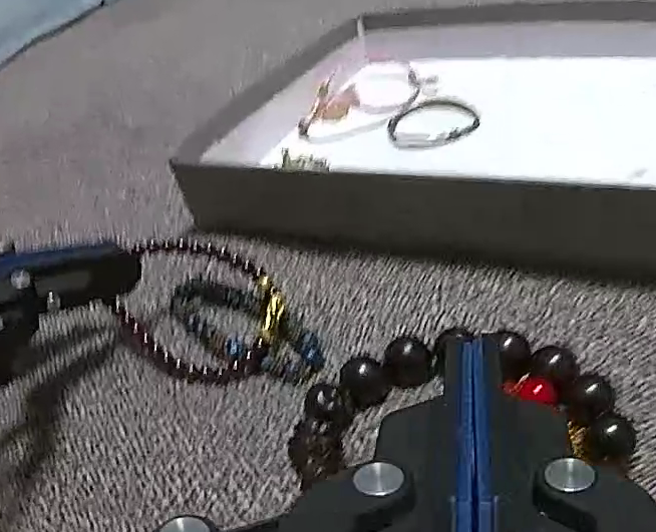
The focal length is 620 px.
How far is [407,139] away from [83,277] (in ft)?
0.563

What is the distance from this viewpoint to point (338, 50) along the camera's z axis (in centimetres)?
37.5

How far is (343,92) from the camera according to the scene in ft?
1.191

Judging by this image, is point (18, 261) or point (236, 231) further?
point (236, 231)

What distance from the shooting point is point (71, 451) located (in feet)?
0.614

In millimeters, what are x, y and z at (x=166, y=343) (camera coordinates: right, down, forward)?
(-61, 29, 226)

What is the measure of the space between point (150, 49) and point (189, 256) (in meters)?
0.376

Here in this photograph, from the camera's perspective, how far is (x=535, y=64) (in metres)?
0.329

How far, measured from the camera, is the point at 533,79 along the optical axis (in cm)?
31.6

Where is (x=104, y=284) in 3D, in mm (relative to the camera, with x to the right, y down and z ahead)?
(-80, 8, 210)

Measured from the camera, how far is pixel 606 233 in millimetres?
179

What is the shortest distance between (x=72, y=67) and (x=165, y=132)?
0.976ft

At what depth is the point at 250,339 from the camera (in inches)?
8.52

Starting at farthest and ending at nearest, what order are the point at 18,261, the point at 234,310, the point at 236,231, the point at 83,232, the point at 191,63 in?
the point at 191,63 > the point at 83,232 > the point at 236,231 > the point at 234,310 > the point at 18,261

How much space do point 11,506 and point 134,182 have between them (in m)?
0.214

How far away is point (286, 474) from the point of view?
0.163 metres

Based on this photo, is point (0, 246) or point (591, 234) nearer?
point (591, 234)

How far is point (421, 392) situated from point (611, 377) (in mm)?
55

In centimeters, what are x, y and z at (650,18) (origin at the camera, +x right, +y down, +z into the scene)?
(17.5, -13.7, 28.8)

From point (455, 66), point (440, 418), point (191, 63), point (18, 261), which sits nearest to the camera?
point (440, 418)

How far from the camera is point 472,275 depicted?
20.9 cm

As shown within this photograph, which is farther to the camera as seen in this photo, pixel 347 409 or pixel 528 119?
pixel 528 119

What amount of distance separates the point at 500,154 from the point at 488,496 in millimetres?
211
